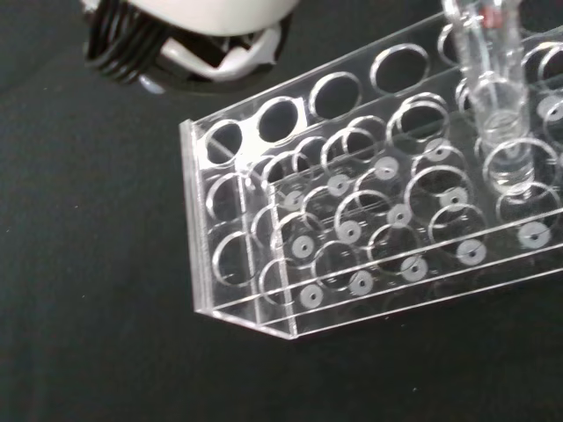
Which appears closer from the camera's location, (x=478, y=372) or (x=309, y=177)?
(x=478, y=372)

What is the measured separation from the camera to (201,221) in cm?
20.1

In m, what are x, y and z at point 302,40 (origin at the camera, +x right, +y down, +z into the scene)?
(0.010, -0.096, 0.302)

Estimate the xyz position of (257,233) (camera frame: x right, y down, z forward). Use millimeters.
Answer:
(-12, 9, 233)

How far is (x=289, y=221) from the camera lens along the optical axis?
259 mm

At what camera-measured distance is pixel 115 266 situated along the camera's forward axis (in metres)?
0.31

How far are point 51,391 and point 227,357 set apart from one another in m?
0.12

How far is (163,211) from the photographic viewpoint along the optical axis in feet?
1.01

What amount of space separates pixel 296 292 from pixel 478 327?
0.258 feet

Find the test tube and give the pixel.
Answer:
(494, 105)

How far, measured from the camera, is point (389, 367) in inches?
8.85

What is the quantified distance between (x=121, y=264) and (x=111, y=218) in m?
0.03

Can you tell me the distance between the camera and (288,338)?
0.801 feet

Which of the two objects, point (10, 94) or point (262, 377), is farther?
point (10, 94)

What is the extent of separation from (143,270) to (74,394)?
0.08 m

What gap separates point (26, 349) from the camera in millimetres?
322

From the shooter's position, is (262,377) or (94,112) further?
(94,112)

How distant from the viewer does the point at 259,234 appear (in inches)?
9.25
